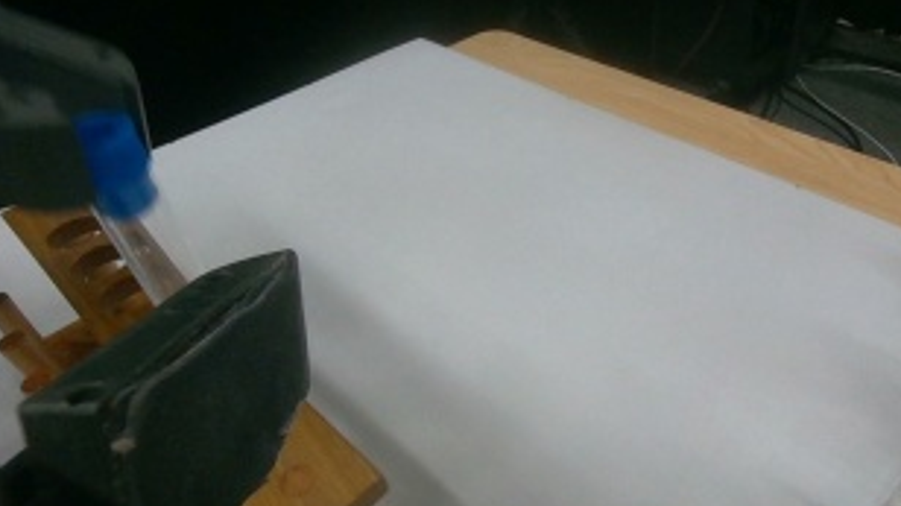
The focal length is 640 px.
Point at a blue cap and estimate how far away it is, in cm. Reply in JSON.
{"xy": [118, 156], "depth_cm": 13.4}
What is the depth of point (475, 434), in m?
0.29
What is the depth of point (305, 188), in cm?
44.5
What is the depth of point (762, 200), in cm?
40.9
